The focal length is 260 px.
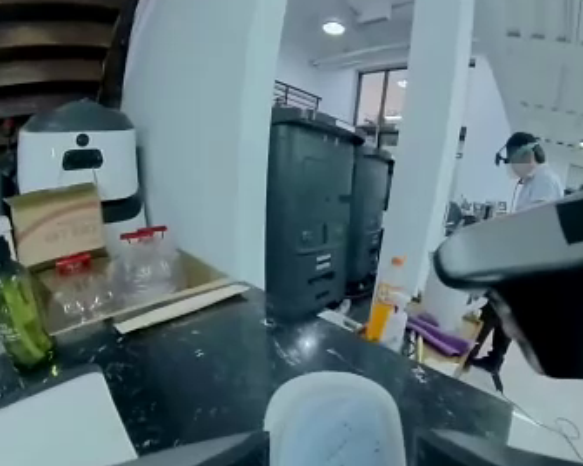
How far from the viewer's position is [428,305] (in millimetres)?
717

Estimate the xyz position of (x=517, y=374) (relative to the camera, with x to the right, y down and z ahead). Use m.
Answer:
(1.590, 0.931, 1.228)

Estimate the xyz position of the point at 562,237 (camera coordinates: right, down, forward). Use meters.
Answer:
(0.112, -0.006, 0.077)

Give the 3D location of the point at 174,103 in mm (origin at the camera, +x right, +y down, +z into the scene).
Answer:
(-466, -523, 1040)

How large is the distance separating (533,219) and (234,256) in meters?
0.74

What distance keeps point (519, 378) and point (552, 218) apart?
2.07 metres

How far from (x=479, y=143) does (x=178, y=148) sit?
5.84 metres

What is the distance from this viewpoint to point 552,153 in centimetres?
383.7

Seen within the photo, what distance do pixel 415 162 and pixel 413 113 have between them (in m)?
0.24

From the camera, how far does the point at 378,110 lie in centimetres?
570.2

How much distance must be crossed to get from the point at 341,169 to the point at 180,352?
1077mm

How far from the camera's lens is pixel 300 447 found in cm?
10.6

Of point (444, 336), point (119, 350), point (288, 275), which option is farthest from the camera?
point (288, 275)

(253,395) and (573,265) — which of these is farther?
(253,395)

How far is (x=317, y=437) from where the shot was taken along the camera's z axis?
4.19 inches

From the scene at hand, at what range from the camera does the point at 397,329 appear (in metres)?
0.55

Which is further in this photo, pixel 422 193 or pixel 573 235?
pixel 422 193

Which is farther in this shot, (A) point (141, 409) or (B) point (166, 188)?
(B) point (166, 188)

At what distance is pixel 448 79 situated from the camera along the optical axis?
1.04 metres

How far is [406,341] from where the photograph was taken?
622 mm

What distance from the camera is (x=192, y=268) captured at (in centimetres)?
96.6

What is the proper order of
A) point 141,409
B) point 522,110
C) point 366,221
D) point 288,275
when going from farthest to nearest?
point 522,110
point 366,221
point 288,275
point 141,409

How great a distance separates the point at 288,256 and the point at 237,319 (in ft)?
2.26
